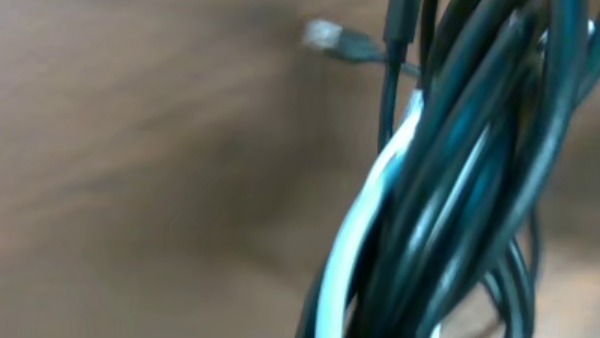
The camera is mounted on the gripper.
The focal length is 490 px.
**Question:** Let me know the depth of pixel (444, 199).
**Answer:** 6.6 cm

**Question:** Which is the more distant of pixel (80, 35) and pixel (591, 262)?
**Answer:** Pixel (80, 35)

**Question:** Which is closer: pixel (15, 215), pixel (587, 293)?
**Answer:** Pixel (587, 293)

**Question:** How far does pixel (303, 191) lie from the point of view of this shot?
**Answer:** 25.3 cm

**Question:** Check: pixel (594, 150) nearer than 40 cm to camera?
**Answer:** Yes

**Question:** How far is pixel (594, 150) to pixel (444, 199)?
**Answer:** 22.1 cm

